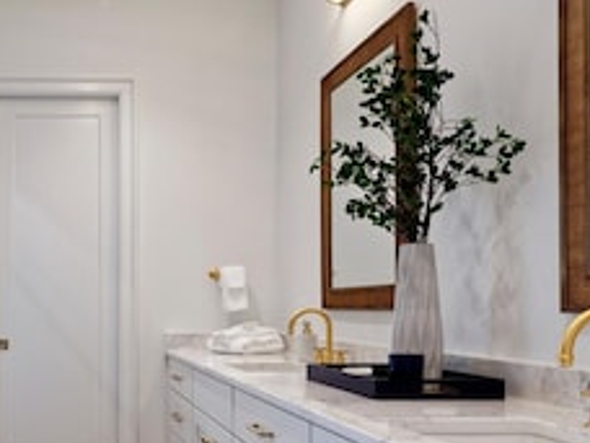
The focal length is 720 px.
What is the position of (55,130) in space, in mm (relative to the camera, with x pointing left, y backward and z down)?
(1259, -3640, -478)

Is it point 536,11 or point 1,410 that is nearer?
point 536,11

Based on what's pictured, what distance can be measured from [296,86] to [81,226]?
1.27 meters

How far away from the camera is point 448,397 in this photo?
1813 millimetres

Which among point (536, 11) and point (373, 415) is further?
point (536, 11)

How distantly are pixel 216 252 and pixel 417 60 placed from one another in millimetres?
1635

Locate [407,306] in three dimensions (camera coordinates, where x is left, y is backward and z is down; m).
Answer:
(-0.27, -2.00, 0.23)

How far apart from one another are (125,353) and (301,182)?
121 centimetres

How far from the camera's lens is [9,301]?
3459mm

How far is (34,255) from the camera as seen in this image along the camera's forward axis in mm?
3526

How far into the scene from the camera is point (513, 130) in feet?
6.51

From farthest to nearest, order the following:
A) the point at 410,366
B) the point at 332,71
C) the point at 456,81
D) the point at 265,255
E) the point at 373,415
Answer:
the point at 265,255 > the point at 332,71 > the point at 456,81 > the point at 410,366 > the point at 373,415

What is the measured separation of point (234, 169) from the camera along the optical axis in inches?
150

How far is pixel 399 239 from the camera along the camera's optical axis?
2.37 meters

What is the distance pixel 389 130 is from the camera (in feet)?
7.86

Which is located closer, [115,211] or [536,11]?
[536,11]

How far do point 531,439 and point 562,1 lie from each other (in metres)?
0.94

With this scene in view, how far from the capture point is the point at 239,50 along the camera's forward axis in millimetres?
3894

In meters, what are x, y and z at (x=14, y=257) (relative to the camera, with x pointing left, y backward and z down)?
(1.45, -3.49, 0.18)

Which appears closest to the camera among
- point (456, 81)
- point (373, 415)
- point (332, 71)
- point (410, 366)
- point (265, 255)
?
point (373, 415)

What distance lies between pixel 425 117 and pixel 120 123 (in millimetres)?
2024

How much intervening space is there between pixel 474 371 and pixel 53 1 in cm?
279

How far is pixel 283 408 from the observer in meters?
1.73
